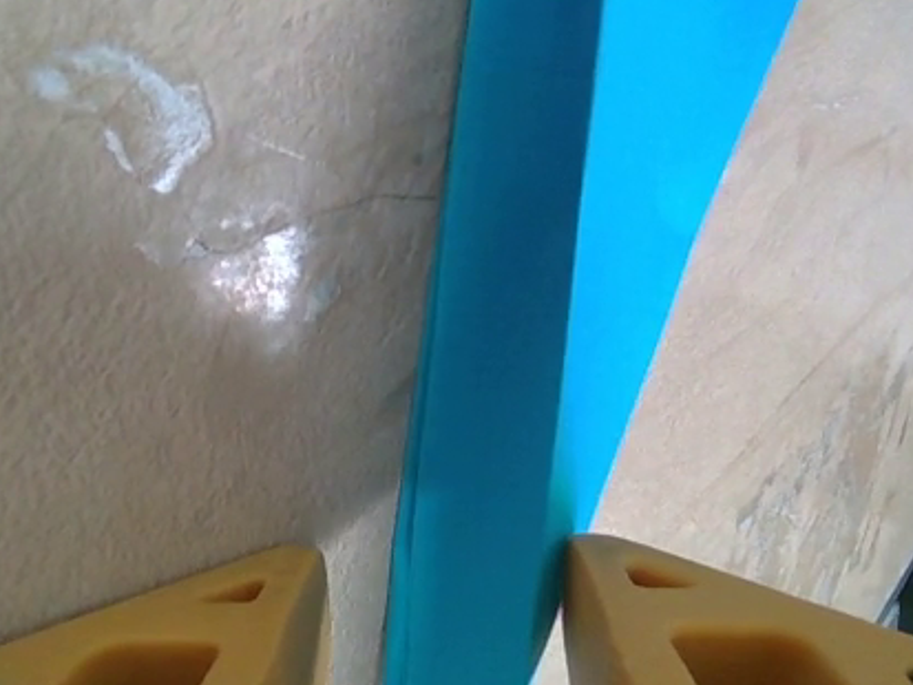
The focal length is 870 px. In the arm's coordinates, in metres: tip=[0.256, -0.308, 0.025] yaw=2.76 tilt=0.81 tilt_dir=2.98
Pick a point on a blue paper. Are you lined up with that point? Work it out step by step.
Blue paper: at (633, 1)
Spot straight below the gripper: (438, 576)
Offset right in the picture ~ 0.025 m
Offset up in the picture ~ 0.061 m
Picture right, in the arm's axes = (cos(yaw), sin(yaw)) = (cos(2.76), sin(2.76)) = (-0.928, 0.372)
Picture up, in the arm's axes = (-sin(yaw), cos(yaw)) = (-0.372, -0.928)
Move = offset right * picture right + offset up * picture up = 0.025 * (-0.928, 0.372) + 0.061 * (-0.372, -0.928) = (-0.046, -0.047) m
Target = tip + move = (0.256, -0.308) + (-0.046, -0.047) = (0.210, -0.355) m
Distance to move = sqrt((-0.046)**2 + (-0.047)**2) = 0.066 m
Lined up (within 0.02 m)? 0.066 >= 0.02, so no
